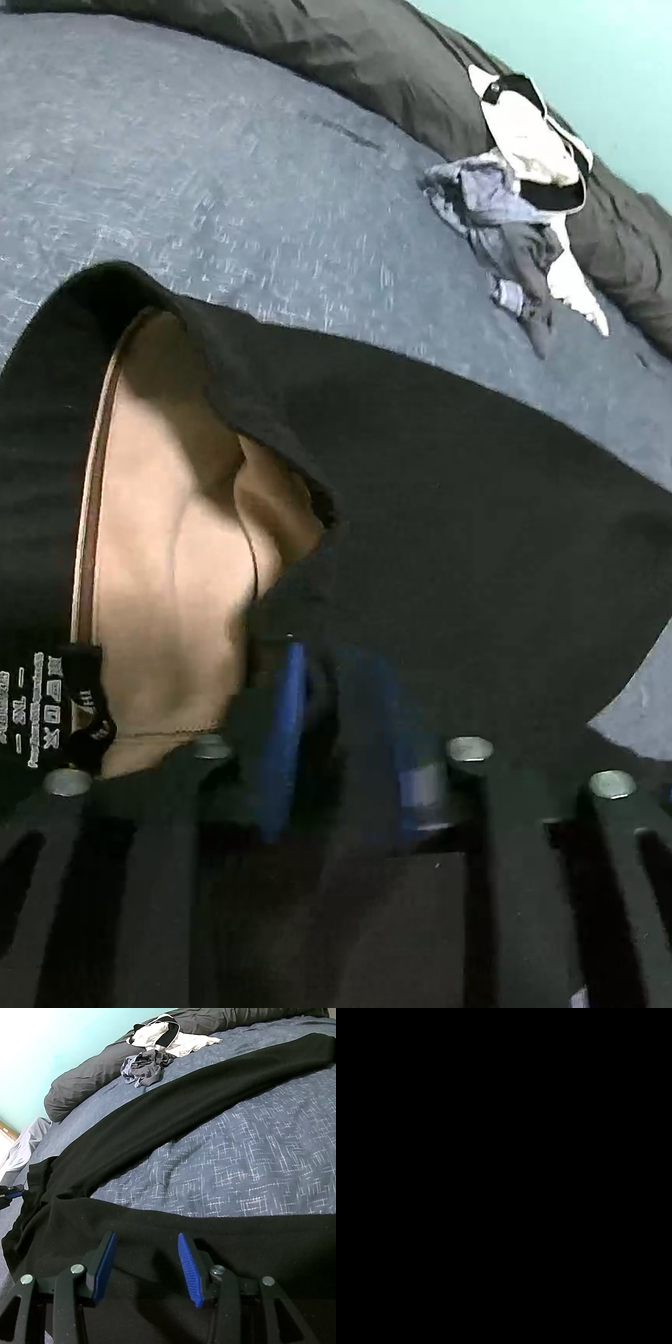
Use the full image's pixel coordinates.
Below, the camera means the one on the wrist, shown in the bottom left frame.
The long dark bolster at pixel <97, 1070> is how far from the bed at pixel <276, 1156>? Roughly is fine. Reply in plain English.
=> About 0.91 meters, straight-line.
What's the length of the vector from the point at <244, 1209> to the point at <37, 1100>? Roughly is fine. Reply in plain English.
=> Around 1.73 meters.
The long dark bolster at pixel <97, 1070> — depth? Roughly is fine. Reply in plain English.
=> It's about 0.73 meters away.
